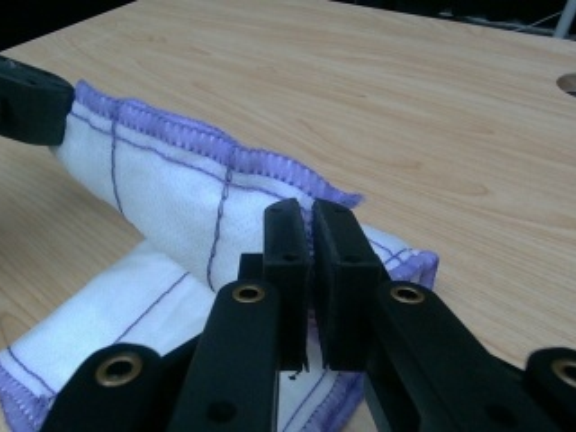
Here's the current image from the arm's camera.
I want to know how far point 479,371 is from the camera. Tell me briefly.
2.0 inches.

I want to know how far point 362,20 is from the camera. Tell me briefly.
17.5 inches.

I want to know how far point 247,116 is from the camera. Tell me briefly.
12.2 inches.

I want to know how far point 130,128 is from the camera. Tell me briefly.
5.6 inches.

